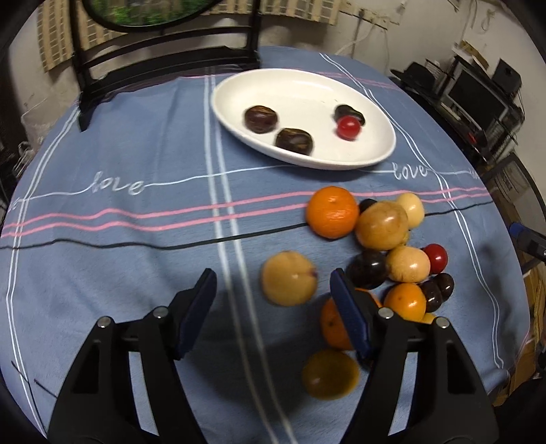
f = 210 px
Input: How far should the jaws open to grab the tan fruit at (289,275)? Answer in a sentence.
Output: The width across the tan fruit at (289,275) works out to 3.9 cm.
Input: For this image, determine the depth of the white plate. Answer in a sentence.
Output: By my estimate, the white plate is 30.1 cm from the camera.
Input: distance from camera to the tan fruit at (289,275)? Answer in a sentence.
Output: Along the camera's viewing axis, the tan fruit at (289,275) is 13.9 cm out.
